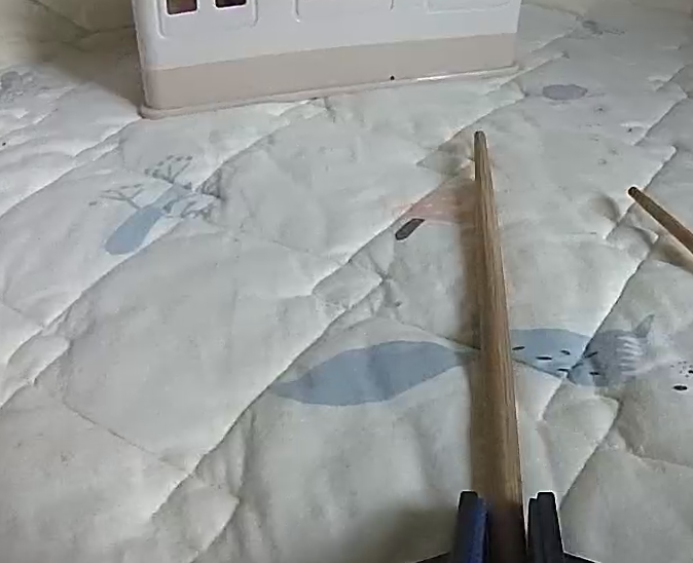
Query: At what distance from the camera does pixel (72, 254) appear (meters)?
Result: Its depth is about 0.20 meters.
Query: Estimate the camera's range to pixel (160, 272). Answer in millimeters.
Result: Roughly 193 millimeters from the viewpoint.
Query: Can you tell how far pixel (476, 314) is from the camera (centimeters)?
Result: About 17 centimeters.
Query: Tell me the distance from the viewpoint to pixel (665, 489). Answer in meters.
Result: Roughly 0.12 meters from the viewpoint.
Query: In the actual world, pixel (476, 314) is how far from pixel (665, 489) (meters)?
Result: Roughly 0.07 meters in a straight line.
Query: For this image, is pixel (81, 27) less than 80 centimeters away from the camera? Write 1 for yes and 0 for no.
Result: 1
